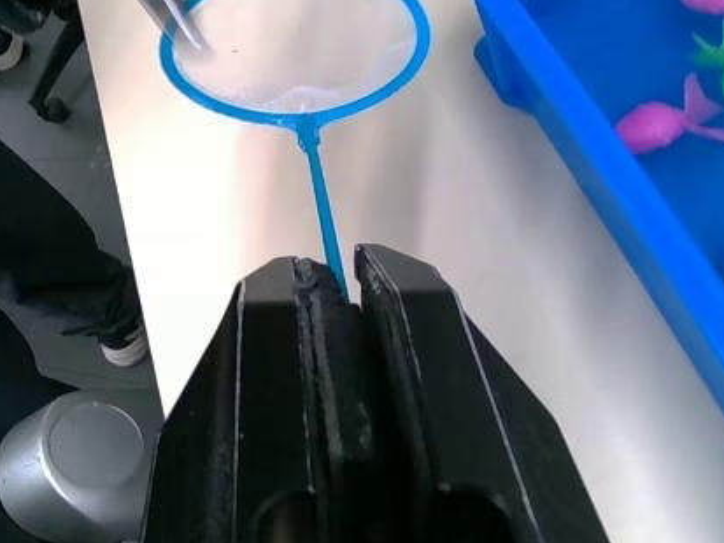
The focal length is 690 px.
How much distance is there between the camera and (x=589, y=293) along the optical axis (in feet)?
0.86

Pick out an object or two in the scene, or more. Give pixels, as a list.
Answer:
- net (305, 135)

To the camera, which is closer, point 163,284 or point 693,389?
point 693,389

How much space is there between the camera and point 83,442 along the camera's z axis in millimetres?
394

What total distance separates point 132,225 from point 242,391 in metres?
0.34

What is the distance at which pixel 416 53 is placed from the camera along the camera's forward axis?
0.17 meters

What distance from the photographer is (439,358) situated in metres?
0.07

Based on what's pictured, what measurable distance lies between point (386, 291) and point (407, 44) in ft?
0.38

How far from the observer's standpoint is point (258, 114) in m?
0.16

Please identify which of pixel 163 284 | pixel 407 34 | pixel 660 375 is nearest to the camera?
pixel 407 34

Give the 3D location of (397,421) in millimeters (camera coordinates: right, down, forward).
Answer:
(3, 14, 66)

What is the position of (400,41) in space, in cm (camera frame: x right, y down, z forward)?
(1.0, -5.9, 17.4)

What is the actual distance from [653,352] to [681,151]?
73 mm

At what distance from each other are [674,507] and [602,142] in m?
0.12

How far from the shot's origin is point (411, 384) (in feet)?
0.21

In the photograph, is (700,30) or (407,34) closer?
(407,34)

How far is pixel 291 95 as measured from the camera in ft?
0.56

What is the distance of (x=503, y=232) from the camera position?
0.941 feet
